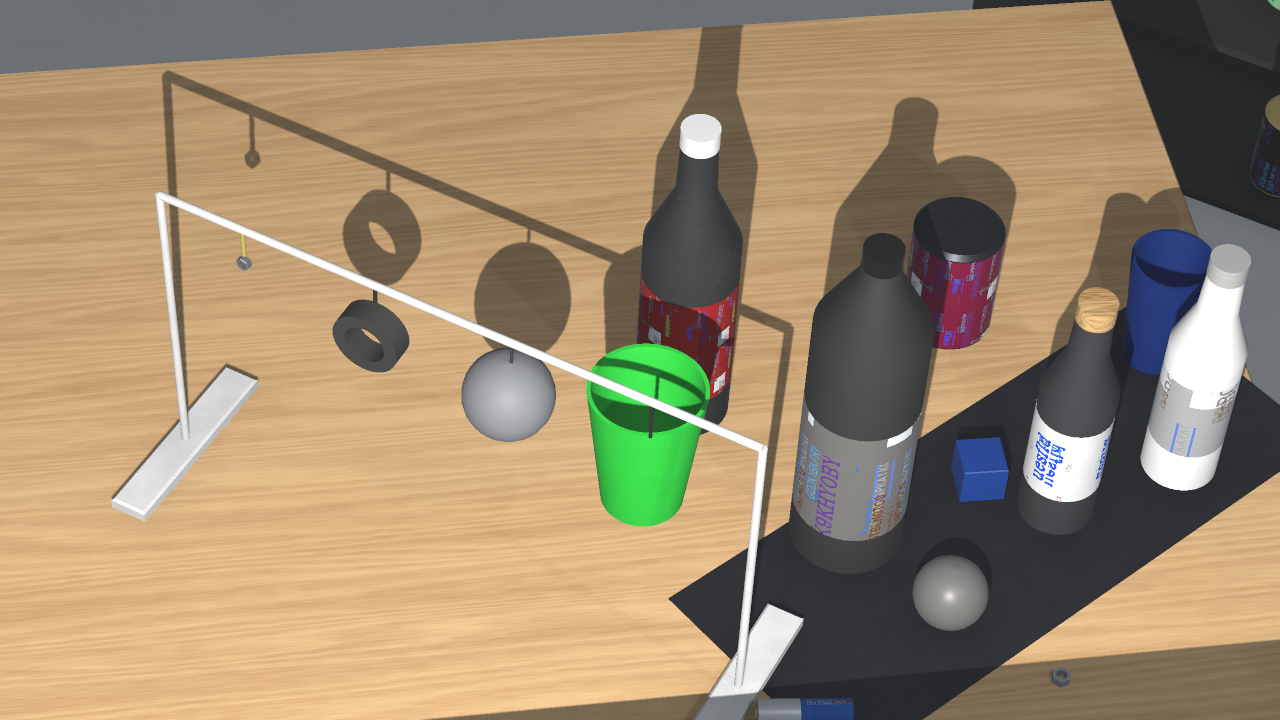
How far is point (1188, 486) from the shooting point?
7.919ft

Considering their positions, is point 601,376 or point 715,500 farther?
point 715,500

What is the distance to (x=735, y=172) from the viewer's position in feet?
8.662

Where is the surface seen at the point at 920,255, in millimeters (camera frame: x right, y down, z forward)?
(224, -83, 2448)

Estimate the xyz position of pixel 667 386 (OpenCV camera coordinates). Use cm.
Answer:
(2.0, 1.9, 218.8)

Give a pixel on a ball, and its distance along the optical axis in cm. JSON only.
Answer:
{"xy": [508, 395], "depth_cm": 212.4}

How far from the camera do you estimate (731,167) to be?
264.4 cm

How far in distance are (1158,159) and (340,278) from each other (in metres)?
0.720

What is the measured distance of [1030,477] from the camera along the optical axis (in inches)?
92.76

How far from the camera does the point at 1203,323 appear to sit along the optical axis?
2.300m

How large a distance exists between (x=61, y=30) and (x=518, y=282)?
146.1 centimetres

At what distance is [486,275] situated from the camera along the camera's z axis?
8.353ft

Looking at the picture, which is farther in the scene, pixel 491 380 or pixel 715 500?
pixel 715 500

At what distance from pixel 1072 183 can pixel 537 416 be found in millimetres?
704

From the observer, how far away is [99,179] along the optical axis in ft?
8.545

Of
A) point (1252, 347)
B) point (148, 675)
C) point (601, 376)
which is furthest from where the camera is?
point (1252, 347)

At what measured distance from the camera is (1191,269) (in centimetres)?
246.9

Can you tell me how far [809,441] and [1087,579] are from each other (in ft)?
0.845
